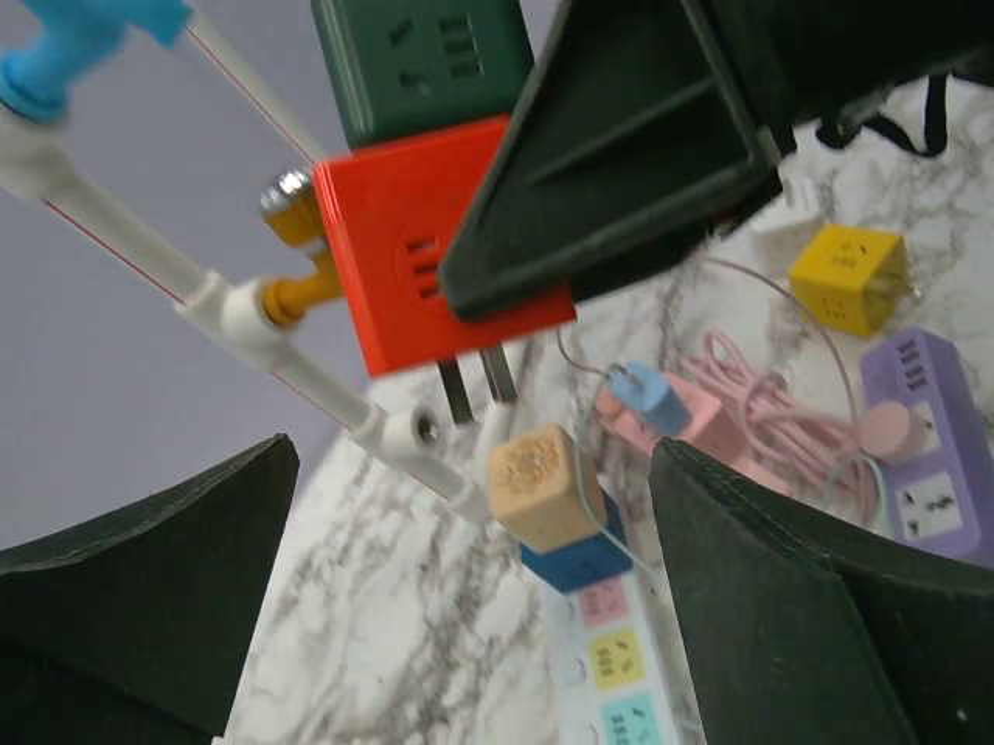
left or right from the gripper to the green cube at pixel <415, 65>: left
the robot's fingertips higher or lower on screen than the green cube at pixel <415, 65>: lower
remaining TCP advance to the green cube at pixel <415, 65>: 87 millimetres
